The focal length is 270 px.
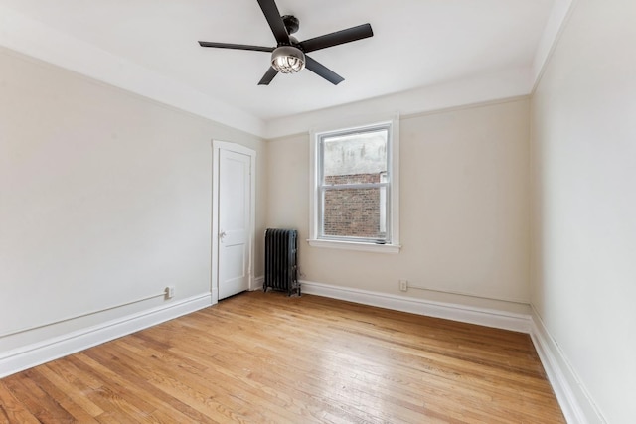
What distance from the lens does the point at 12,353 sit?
2055 millimetres

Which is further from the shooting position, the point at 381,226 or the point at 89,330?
the point at 381,226

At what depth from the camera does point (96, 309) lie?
253 centimetres

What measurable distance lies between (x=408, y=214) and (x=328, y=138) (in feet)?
5.45

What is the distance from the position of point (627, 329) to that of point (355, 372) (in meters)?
1.57

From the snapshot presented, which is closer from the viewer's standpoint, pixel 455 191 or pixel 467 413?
pixel 467 413

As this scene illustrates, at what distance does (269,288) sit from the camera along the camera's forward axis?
4344 mm

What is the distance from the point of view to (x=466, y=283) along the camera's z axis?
10.1 feet

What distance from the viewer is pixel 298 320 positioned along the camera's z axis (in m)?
3.12

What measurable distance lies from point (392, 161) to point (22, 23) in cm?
360

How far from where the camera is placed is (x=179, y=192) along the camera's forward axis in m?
3.24

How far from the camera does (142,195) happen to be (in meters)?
2.88

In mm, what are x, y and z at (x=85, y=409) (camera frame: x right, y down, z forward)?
(-1435, 1223, 1690)

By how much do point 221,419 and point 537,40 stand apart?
3.75 metres

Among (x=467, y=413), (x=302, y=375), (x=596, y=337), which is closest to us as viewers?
(x=596, y=337)

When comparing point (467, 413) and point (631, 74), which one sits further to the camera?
point (467, 413)

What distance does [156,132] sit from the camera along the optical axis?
301cm

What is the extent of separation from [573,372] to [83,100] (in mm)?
4201

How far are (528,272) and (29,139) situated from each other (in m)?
4.64

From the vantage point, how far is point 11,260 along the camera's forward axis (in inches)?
81.4

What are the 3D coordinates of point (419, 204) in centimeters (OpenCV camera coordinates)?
(124, -10, 333)

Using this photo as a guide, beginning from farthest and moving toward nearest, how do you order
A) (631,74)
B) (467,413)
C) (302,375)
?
(302,375)
(467,413)
(631,74)

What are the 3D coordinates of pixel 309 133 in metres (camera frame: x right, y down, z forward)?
(-0.13, -1.19, 4.14)
